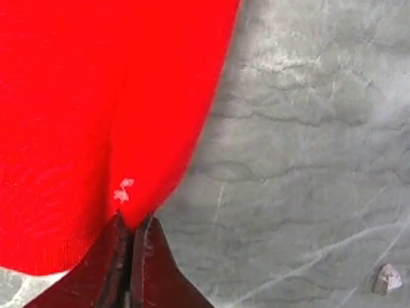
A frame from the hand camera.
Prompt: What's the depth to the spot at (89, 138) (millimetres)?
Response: 134 mm

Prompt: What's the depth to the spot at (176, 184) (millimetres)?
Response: 141 mm

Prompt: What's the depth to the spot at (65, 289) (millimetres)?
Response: 94 mm

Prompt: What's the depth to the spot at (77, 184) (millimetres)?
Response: 139 mm

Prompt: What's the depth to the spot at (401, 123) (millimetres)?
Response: 132 mm

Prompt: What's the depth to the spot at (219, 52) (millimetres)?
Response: 122 mm

